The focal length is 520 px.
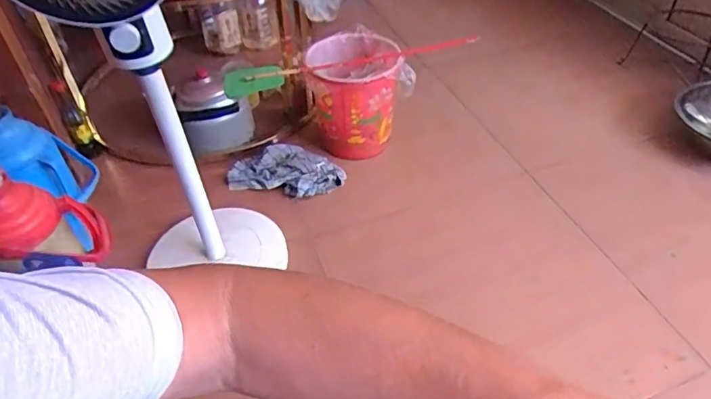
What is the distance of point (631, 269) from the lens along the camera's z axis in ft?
3.71

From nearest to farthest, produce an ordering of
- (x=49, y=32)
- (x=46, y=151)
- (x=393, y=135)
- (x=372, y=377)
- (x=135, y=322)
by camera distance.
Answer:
(x=135, y=322) < (x=372, y=377) < (x=46, y=151) < (x=49, y=32) < (x=393, y=135)

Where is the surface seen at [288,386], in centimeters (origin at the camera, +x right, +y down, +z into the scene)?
(-3.9, 11.1, 30.9)

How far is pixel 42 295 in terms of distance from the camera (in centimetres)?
24.1

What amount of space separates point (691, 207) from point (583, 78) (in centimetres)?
57.3

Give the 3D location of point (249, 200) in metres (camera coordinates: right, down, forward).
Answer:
(-0.256, 0.002, 1.263)

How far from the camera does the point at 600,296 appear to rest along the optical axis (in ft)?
3.58

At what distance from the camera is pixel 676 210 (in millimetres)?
1260

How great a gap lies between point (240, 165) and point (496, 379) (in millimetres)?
1114

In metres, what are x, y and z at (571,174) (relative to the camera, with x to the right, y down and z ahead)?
(0.559, -0.066, 1.349)

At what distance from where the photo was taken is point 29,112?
3.832ft

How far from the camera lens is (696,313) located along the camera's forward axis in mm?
1045

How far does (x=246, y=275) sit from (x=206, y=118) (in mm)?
1036

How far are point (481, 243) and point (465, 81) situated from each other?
564 millimetres

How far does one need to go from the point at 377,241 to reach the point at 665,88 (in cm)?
103.3

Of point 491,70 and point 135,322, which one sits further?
point 491,70

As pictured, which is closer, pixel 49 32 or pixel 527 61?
pixel 49 32

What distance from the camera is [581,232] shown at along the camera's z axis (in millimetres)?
1204

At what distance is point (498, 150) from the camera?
1.38 metres

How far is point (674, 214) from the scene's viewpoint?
125.1 cm

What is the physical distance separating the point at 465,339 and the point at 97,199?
1.23 m

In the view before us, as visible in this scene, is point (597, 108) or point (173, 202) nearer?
point (173, 202)

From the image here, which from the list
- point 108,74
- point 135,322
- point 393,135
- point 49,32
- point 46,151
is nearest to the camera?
point 135,322
